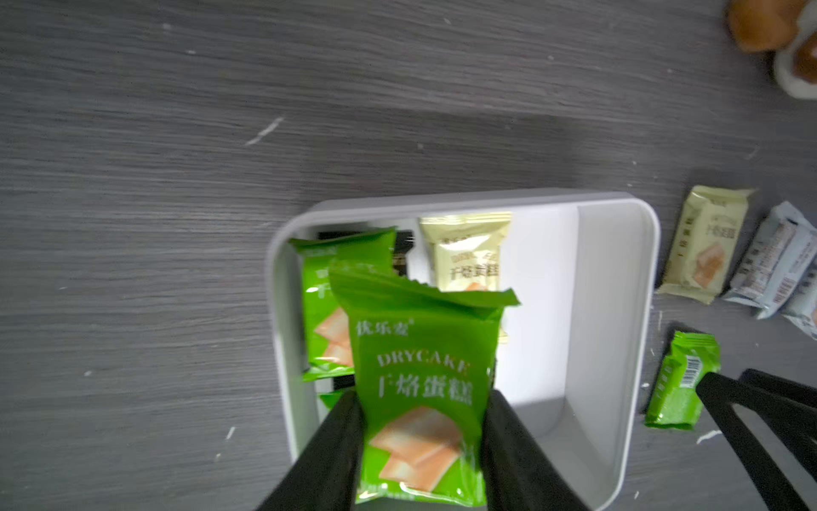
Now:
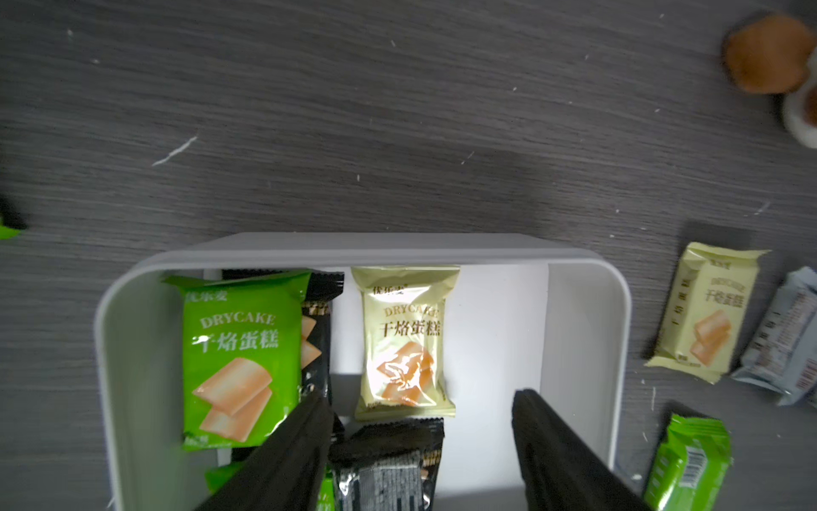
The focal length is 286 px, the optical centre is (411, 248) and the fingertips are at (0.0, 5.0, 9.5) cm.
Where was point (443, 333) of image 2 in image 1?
[499, 274]
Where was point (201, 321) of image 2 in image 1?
[317, 273]
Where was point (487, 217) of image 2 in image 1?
[528, 174]
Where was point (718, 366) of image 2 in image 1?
[713, 288]
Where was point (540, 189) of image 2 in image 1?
[571, 147]
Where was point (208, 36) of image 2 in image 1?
[287, 23]
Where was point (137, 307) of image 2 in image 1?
[279, 261]
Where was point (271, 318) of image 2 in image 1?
[371, 267]
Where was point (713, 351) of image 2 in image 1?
[710, 276]
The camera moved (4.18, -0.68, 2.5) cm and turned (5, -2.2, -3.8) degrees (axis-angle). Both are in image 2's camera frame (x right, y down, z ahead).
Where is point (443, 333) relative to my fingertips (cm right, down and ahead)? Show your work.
Match in image 1: (499, 274)
Lens distortion: small
Corrected for the turn = (499, 274) rotated by (-5, 2.2, 3.8) degrees = (510, 306)
Shift in x = 510 - 443 = 67 px
Pixels from centre = 510 - 411 = 99 px
Depth = (focal length * move right - pixels from centre * move ahead) / shift = (286 * 4.18 - 99 * 2.5) / 67 = (1195.48 - 247.5) / 67 = 947.98 / 67 = 14.1 cm
Right of the camera ≈ 1.6 cm
Down from the camera ≈ 3.9 cm
From the fingertips = (right, down, depth) - fingertips = (1.6, 3.9, 14.1) - (0.0, 5.0, 9.5) = (1.6, -1.1, 4.6) cm
Is that point where the fingertips would close? no
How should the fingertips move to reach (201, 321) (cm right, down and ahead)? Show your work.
Match in image 1: (317, 273)
Lens distortion: small
Corrected for the turn = (317, 273) rotated by (-5, 2.2, 3.8) degrees = (326, 292)
Shift in x = 326 - 201 = 125 px
Pixels from centre = 326 - 411 = -85 px
Depth = (focal length * move right - pixels from centre * move ahead) / shift = (286 * 4.18 - (-85) * 2.5) / 125 = (1195.48 - (-212.5)) / 125 = 1407.98 / 125 = 11.3 cm
Right of the camera ≈ -8.3 cm
Down from the camera ≈ 2.7 cm
From the fingertips = (right, down, depth) - fingertips = (-8.3, 2.7, 11.3) - (0.0, 5.0, 9.5) = (-8.3, -2.3, 1.8) cm
Is that point where the fingertips would close? no
